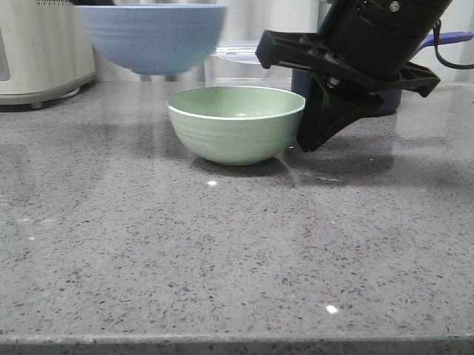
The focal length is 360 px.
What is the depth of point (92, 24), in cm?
28.8
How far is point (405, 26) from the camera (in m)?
0.230
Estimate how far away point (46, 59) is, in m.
0.517
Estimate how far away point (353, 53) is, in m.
0.250
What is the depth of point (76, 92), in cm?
62.6
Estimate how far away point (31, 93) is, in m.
0.507
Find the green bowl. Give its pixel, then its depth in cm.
(231, 125), 29.1 cm
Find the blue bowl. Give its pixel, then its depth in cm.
(147, 40), 29.4 cm
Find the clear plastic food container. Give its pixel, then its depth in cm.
(231, 66), 75.0 cm
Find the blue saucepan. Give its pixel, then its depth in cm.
(301, 83), 51.7 cm
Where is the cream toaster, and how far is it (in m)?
(47, 53), 0.517 m
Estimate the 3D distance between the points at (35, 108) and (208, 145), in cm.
35.3
